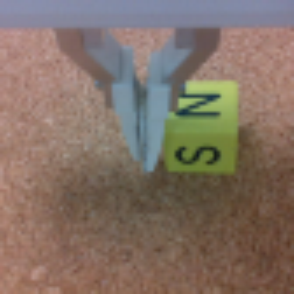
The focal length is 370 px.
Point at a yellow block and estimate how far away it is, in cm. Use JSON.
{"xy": [201, 134], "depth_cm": 16.9}
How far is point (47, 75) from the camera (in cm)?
25.3
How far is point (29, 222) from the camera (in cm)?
18.6
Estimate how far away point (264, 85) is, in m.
0.221
